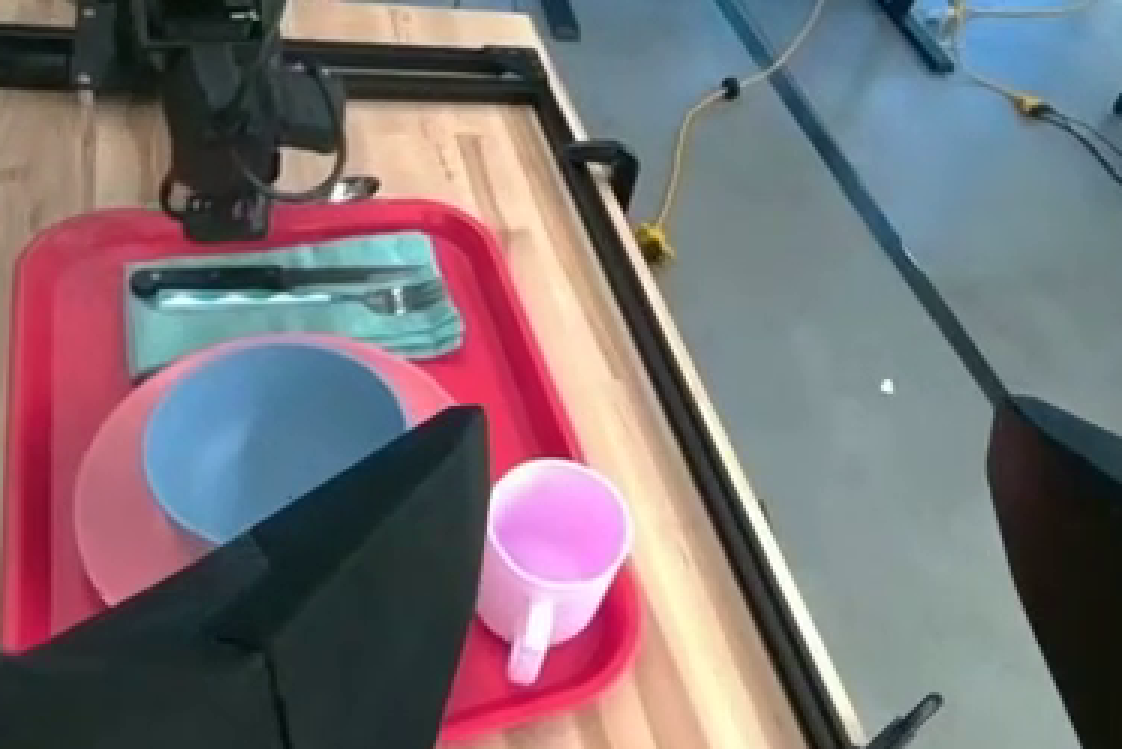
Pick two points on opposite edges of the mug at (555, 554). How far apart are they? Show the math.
Actual size ~ 11.7 cm
Endpoints: (542, 666), (567, 463)
Size in the image = sqrt((567 - 542)**2 + (666 - 463)**2) = 205 px
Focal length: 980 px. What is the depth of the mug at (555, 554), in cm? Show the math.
Depth = focal length * actual size / size in the image = 980 * 11.7 / 205 = 55.9 cm
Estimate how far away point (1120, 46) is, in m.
4.046
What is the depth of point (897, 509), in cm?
190.3
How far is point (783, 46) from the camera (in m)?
3.235
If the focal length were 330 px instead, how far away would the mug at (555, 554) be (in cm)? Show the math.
Depth = focal length * actual size / size in the image = 330 * 11.7 / 205 = 18.8 cm
